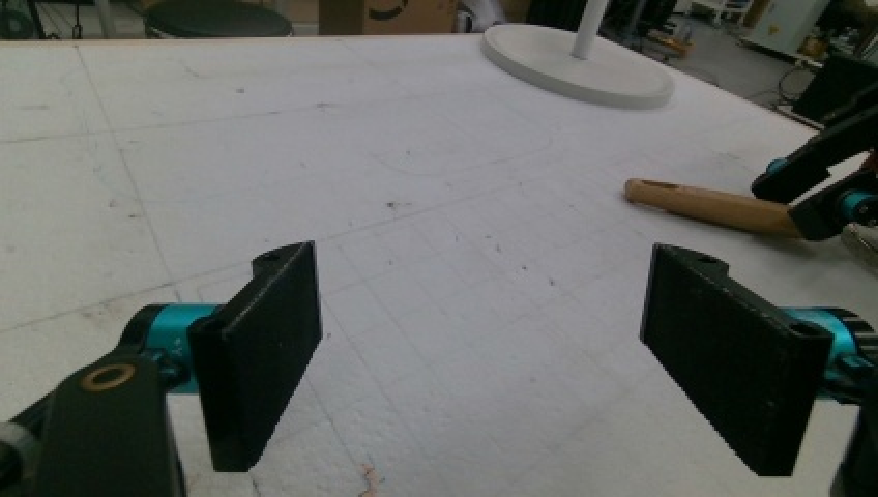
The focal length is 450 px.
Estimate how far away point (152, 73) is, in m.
0.311
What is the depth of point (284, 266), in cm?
8.9
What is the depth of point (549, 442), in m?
0.149
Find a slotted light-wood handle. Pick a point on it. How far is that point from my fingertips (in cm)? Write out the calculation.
Where the fingertips would meet: pixel (477, 278), depth: about 11.4 cm
Slotted light-wood handle: pixel (727, 210), depth: about 27.3 cm
Forward = object depth - fingertip depth = 27.3 - 11.4 = 15.9 cm
Right of the fingertips: about 16.7 cm
Down from the fingertips: about -3.1 cm
Total distance = sqrt(forward^2 + right^2 + down^2) = sqrt(15.9^2 + 16.7^2 + (-3.1)^2) = 23.3 cm
